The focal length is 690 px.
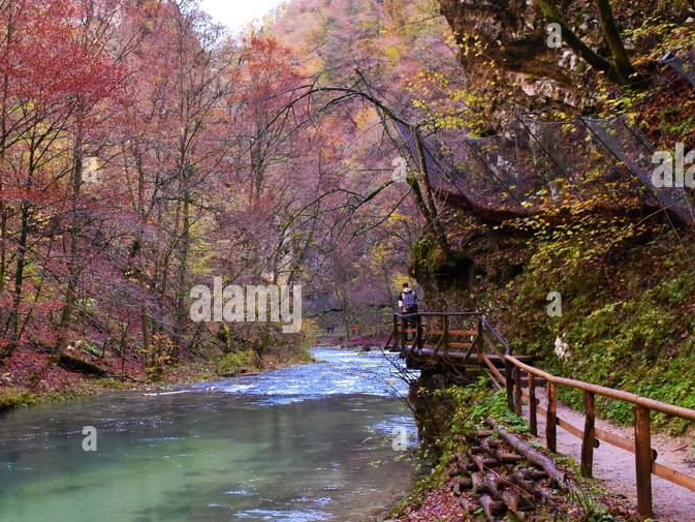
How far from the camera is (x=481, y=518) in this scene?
7.40 meters

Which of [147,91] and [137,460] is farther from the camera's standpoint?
[147,91]

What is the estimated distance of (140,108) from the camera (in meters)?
26.6

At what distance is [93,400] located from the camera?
70.5ft

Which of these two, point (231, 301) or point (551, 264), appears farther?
point (231, 301)

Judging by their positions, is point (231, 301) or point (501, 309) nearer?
point (501, 309)

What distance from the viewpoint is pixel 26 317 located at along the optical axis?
20.5 m

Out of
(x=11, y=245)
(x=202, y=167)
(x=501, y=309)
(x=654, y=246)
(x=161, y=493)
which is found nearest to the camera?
(x=161, y=493)

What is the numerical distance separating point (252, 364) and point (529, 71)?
21.2m

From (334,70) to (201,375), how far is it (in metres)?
14.7

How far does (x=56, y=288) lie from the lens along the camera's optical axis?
23.4 m

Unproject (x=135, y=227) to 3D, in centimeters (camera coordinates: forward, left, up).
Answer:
(2271, 708, 110)

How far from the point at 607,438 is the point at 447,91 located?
1253 centimetres

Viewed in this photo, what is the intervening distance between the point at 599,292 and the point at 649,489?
9016 millimetres

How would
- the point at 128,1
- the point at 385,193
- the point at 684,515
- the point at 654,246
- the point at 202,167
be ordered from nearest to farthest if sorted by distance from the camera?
the point at 684,515 < the point at 654,246 < the point at 128,1 < the point at 202,167 < the point at 385,193

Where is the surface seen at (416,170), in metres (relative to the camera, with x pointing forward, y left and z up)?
(17.42, -1.56, 2.09)

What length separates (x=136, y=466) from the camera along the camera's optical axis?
1274cm

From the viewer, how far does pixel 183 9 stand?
99.1 ft

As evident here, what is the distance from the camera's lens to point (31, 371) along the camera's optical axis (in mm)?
20660

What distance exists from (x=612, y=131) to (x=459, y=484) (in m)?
6.55

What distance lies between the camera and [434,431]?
14220 mm

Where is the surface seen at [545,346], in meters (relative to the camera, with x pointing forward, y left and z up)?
(14.82, -3.98, -1.82)

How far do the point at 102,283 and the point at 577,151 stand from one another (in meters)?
14.4
